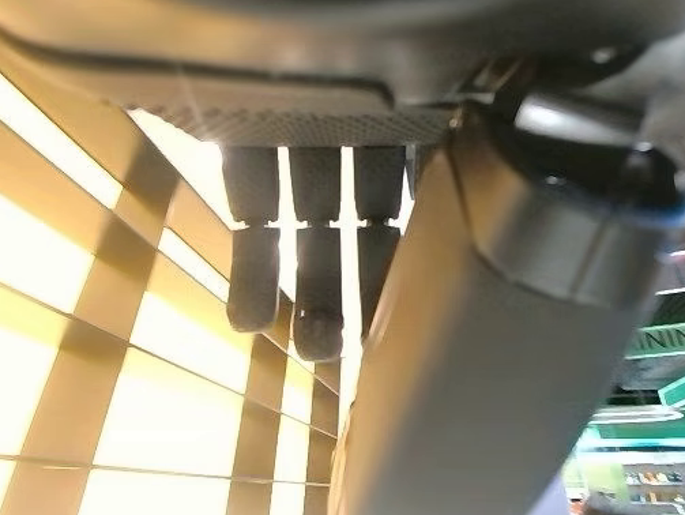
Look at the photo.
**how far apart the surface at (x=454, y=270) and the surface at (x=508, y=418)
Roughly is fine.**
3cm

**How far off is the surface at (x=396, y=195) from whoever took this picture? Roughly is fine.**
13cm

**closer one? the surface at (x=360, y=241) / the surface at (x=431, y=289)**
the surface at (x=431, y=289)

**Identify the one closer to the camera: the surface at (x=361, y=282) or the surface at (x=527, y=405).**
the surface at (x=527, y=405)

